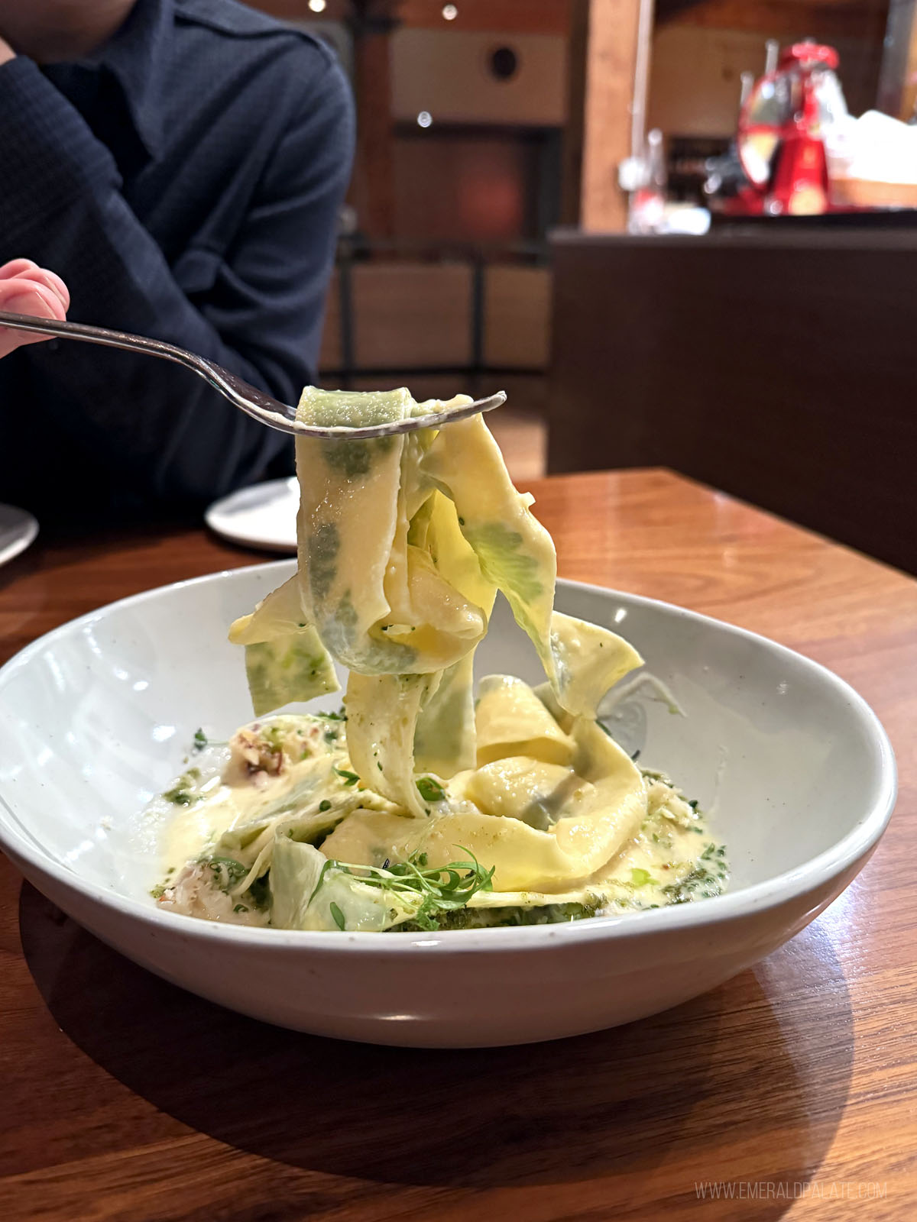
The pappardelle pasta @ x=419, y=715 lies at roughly 417 mm from the camera.
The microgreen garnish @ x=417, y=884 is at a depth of 353 mm.
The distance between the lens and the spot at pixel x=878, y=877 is 403 mm.
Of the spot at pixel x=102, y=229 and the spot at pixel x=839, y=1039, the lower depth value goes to the spot at pixel x=839, y=1039.
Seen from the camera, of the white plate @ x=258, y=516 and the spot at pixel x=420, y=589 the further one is the white plate @ x=258, y=516.
